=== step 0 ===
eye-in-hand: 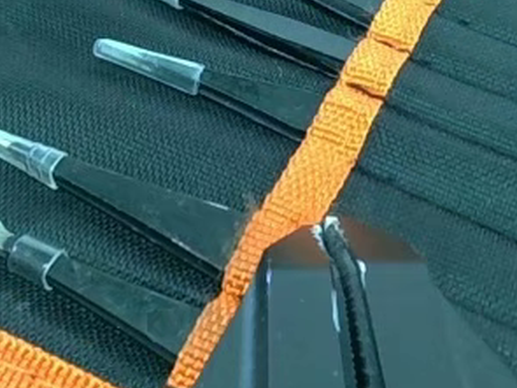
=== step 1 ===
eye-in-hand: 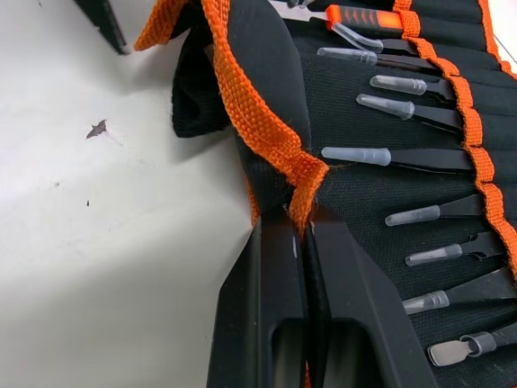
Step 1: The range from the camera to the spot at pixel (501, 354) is 104 mm.
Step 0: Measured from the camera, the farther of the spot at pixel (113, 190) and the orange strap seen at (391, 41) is the orange strap seen at (391, 41).
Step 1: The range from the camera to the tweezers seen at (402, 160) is 123 mm.
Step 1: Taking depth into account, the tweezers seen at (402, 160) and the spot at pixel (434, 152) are 17 mm apart.
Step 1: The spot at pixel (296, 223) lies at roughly 82 mm from the camera.
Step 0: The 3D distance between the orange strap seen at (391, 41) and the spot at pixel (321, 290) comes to 68 mm.
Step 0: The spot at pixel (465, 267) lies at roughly 104 mm from the camera.
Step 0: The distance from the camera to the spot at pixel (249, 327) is 72 mm.
